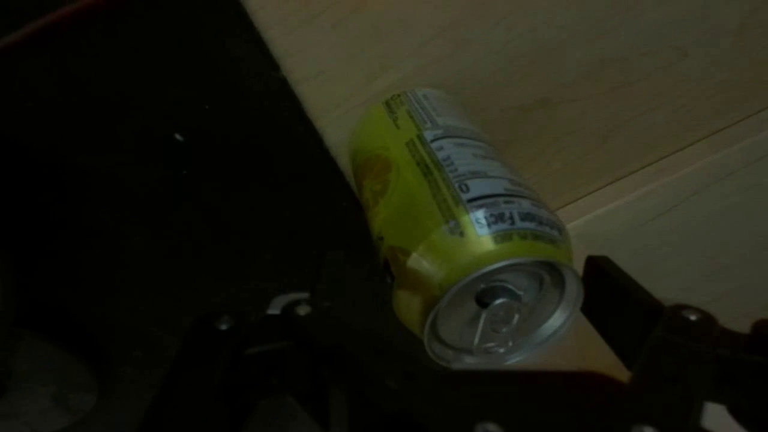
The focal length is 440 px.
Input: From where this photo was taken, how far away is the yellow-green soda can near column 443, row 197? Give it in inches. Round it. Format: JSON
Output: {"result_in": 6}
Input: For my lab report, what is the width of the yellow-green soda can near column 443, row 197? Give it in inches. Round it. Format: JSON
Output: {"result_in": 2}
